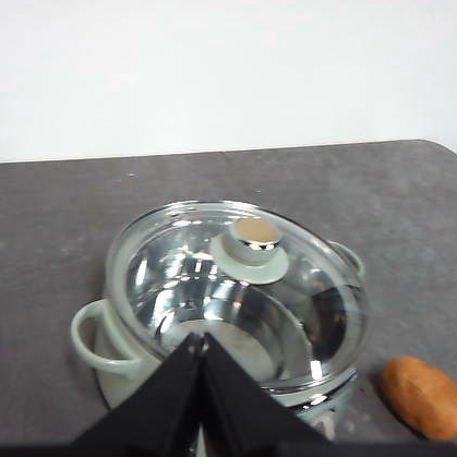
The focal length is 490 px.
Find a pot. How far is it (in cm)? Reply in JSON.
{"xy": [224, 314], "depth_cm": 56.6}
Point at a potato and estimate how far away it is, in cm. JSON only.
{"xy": [424, 395], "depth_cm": 49.8}
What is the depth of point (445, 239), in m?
0.825
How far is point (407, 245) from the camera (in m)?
0.790
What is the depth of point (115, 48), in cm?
73.3
